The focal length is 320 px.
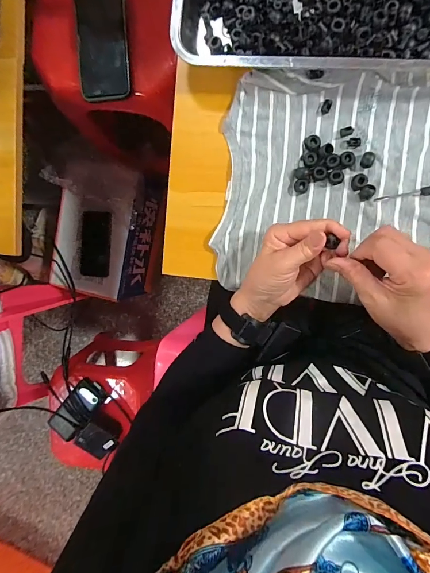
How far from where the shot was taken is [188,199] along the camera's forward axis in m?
0.423

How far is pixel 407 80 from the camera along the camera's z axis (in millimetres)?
356

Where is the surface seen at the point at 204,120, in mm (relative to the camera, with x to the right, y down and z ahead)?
(-13, -211, 411)

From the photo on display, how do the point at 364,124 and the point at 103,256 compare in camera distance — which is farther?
the point at 103,256

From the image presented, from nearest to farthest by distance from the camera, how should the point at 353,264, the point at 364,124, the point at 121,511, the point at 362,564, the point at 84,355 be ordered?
the point at 362,564
the point at 121,511
the point at 353,264
the point at 364,124
the point at 84,355

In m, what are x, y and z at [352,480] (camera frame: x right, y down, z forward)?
(0.100, 0.142, 0.237)

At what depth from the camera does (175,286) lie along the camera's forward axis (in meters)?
1.005

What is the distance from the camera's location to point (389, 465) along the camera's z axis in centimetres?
24.3

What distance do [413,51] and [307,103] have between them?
112 mm

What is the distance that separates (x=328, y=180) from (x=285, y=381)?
23.3cm

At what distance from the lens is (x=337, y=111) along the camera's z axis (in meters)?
0.375

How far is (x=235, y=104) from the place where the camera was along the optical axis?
0.391 m

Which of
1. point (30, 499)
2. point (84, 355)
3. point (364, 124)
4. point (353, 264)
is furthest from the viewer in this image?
point (30, 499)

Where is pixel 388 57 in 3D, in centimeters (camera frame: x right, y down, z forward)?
(17.8, -23.5, 33.3)

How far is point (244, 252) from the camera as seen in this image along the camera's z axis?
0.411m

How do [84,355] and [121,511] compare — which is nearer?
[121,511]

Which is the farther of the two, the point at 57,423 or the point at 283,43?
the point at 57,423

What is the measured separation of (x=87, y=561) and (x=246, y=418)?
15.7cm

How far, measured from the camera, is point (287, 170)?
0.391 m

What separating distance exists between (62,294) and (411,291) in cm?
83.0

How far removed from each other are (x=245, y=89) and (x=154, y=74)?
0.941 feet

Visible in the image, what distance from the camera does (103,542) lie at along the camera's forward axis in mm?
251

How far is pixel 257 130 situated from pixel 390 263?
0.224 meters
